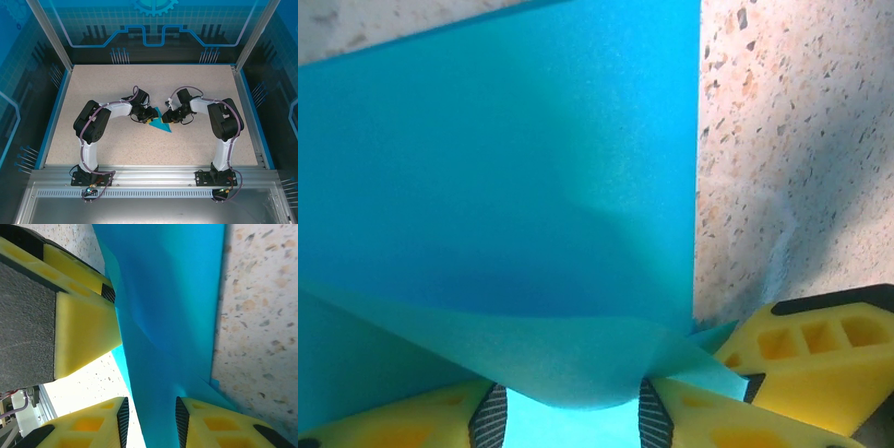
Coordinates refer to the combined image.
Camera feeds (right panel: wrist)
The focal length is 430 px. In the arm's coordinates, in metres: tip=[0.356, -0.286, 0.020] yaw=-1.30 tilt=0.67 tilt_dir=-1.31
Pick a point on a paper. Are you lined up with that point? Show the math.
Paper: pixel (488, 175)
Where the gripper would land if lowered straight down: (569, 395)
Error right in the picture ~ -0.010 m
Error up in the picture ~ 0.050 m
Picture right, in the arm's axes = (cos(yaw), sin(yaw)) = (cos(-1.30), sin(-1.30)) = (0.267, -0.964)
Picture up, in the arm's axes = (-sin(yaw), cos(yaw)) = (0.964, 0.267)
Move = error right * picture right + error up * picture up = -0.010 * (0.267, -0.964) + 0.050 * (0.964, 0.267) = (0.046, 0.023) m
Target = tip + move = (0.356, -0.286) + (0.046, 0.023) = (0.402, -0.263) m
Distance to move = sqrt(0.046**2 + 0.023**2) = 0.051 m
Lined up (within 0.02 m)? 0.051 >= 0.02, so no
